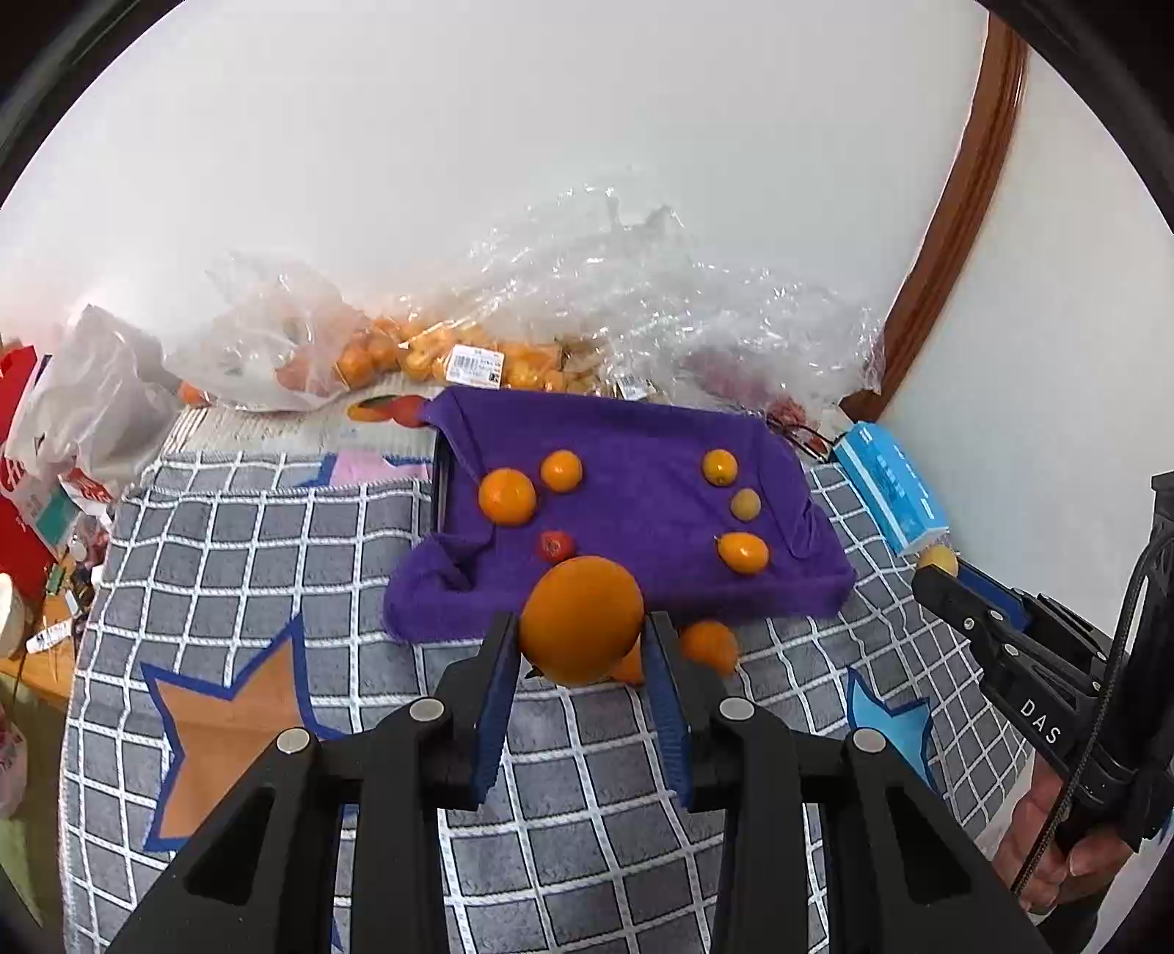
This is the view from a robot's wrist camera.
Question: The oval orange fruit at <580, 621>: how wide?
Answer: Best guess: 0.034 metres.

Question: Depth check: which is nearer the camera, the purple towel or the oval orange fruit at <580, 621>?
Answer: I'd say the oval orange fruit.

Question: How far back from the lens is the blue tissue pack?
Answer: That's 0.390 metres.

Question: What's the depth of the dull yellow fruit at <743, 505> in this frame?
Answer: Depth: 0.376 metres.

